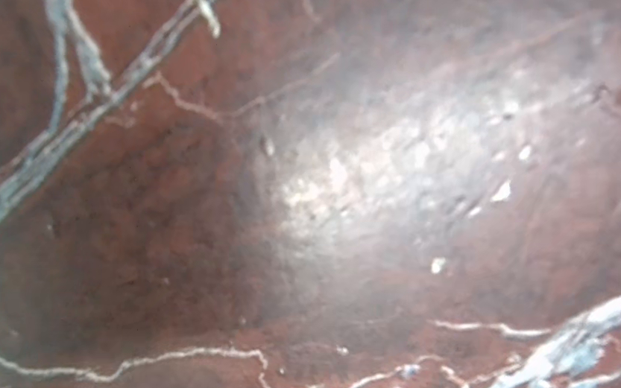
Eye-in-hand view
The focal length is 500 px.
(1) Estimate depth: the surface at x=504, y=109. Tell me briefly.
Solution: In this image, the depth of the surface at x=504, y=109 is roughly 94 mm.
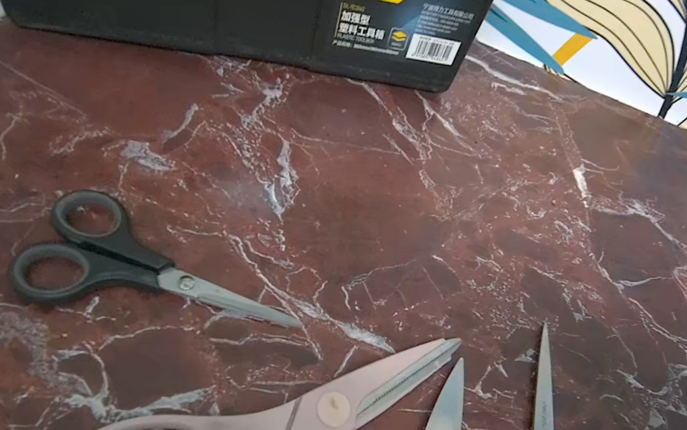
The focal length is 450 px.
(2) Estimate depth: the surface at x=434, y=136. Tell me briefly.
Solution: In this image, the depth of the surface at x=434, y=136 is roughly 382 mm.
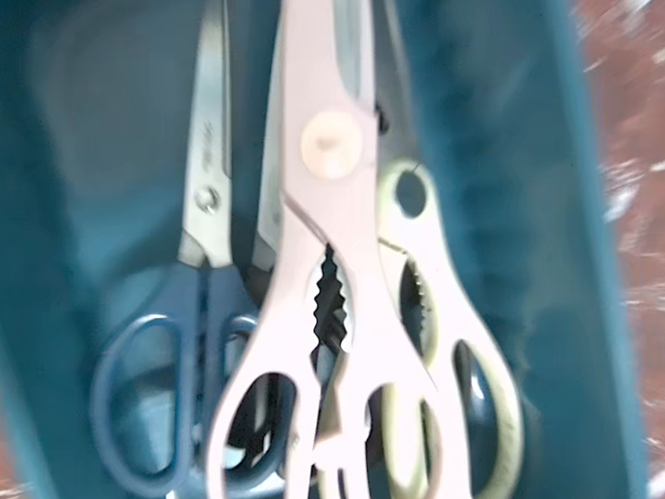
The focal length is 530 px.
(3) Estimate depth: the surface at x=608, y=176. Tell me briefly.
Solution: In this image, the depth of the surface at x=608, y=176 is roughly 232 mm.
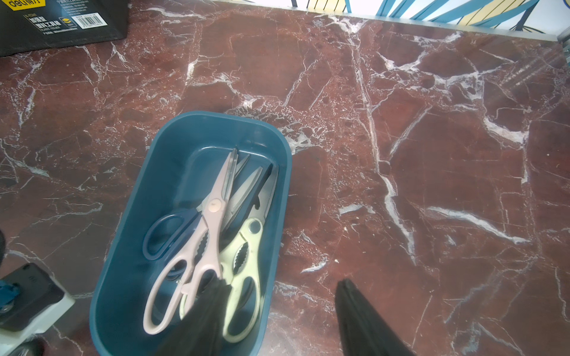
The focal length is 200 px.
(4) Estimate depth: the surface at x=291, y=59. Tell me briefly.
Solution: In this image, the depth of the surface at x=291, y=59 is roughly 351 mm.
